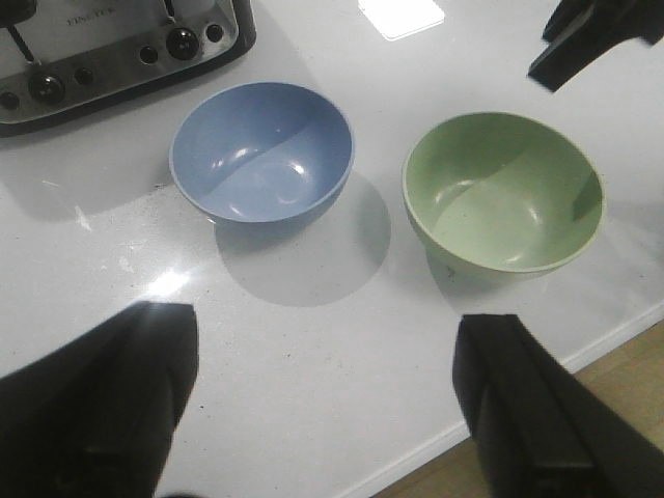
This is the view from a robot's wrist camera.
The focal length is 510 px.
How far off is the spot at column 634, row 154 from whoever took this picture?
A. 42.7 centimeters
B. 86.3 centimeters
A. 42.7 centimeters
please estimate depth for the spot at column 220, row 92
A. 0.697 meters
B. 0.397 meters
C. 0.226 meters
B. 0.397 meters
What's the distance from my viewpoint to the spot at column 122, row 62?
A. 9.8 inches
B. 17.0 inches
B. 17.0 inches
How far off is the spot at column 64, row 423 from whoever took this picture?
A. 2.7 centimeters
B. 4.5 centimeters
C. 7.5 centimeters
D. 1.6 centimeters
C. 7.5 centimeters
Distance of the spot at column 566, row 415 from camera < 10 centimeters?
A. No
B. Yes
B. Yes
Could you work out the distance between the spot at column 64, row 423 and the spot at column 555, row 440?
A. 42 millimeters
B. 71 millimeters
B. 71 millimeters
